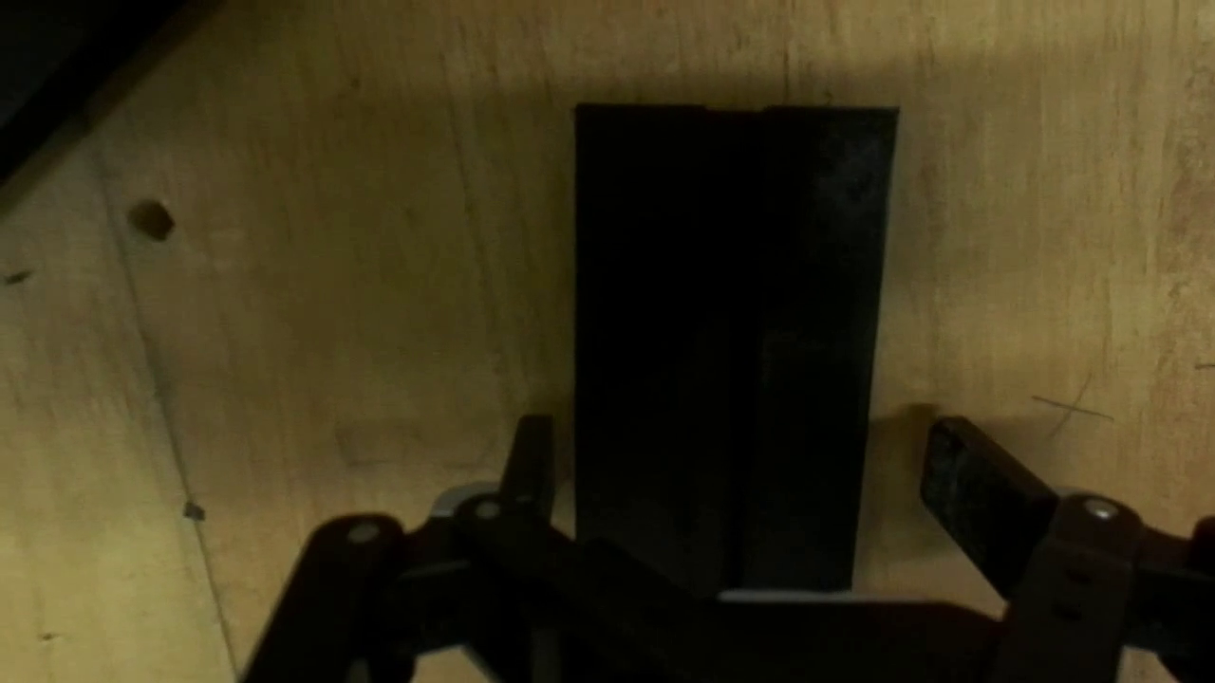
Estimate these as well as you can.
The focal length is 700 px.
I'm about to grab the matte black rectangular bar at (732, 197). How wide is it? 6.3 centimetres.
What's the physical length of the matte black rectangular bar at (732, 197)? 10.7 centimetres.
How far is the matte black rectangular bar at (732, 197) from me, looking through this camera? 14.3 centimetres.
